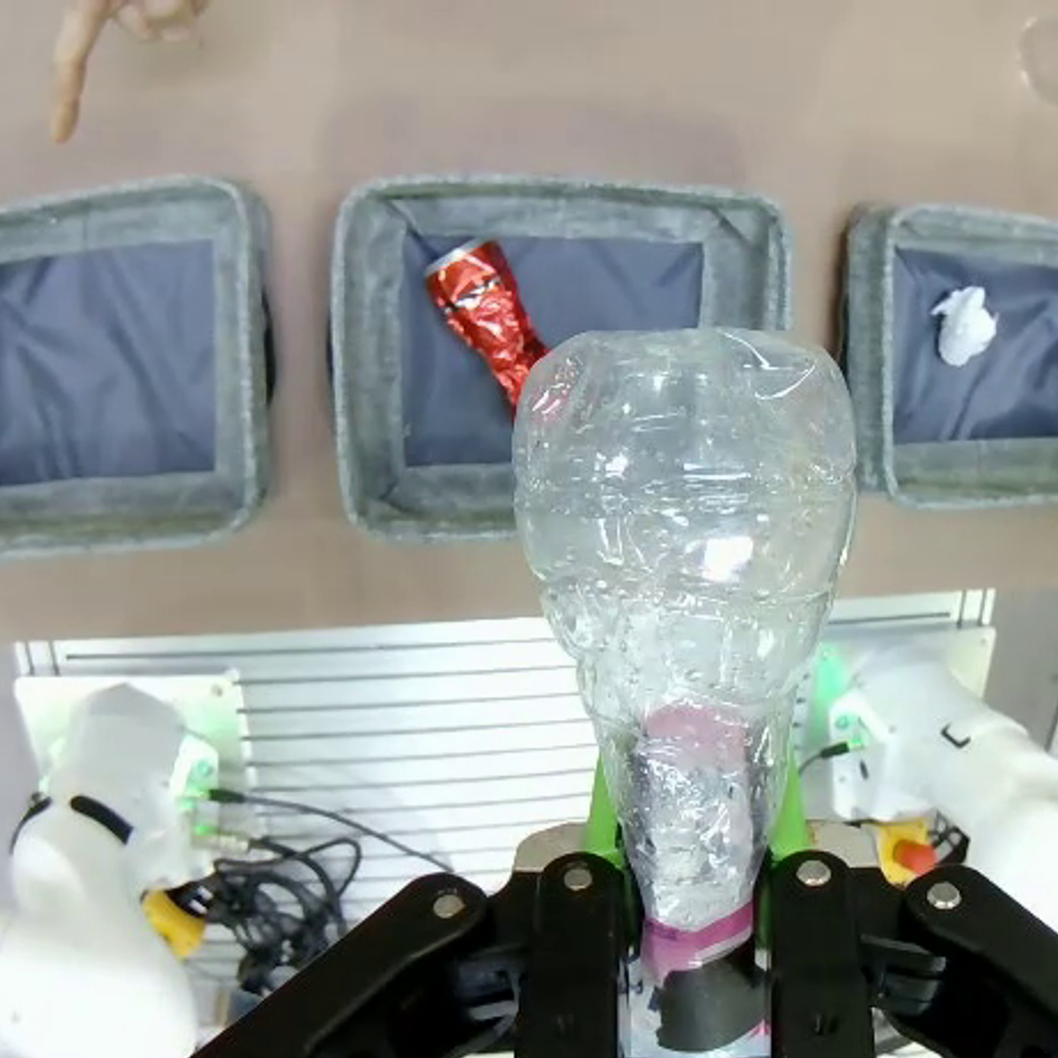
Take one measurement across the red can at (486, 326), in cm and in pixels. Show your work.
Physical size: about 4.4 cm
Edges: (464, 341), (522, 304)
Size in pixels = sqrt((522 - 464)^2 + (341 - 304)^2) = 69 px
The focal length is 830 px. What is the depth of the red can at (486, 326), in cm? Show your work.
Distance = focal length * physical size / size in pixels = 830 * 4.4 / 69 = 52.9 cm
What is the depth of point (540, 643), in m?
0.79
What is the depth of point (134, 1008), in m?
0.38
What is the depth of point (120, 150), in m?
0.44
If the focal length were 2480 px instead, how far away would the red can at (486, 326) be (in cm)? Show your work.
Distance = focal length * physical size / size in pixels = 2480 * 4.4 / 69 = 158.1 cm
